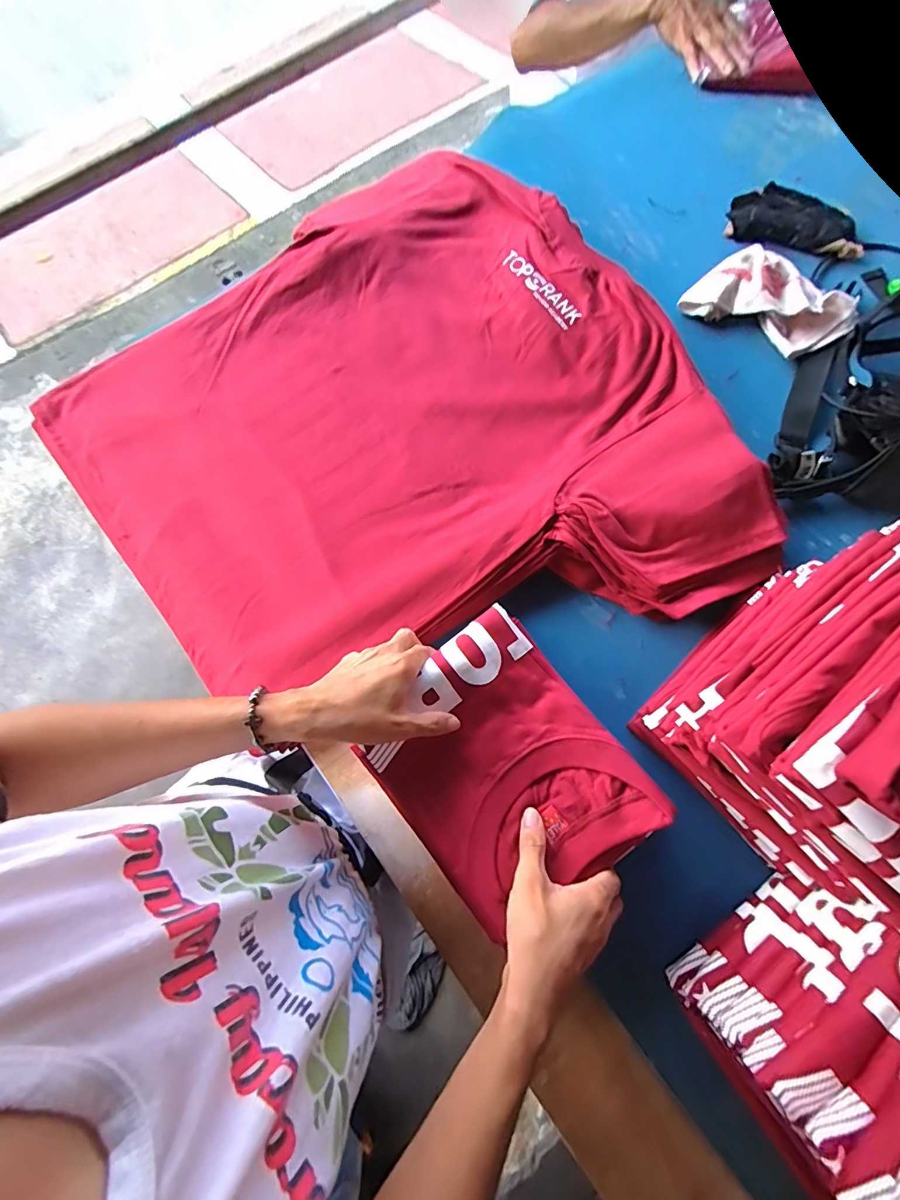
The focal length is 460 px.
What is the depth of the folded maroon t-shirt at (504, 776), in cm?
41.0
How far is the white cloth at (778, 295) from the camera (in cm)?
60.3
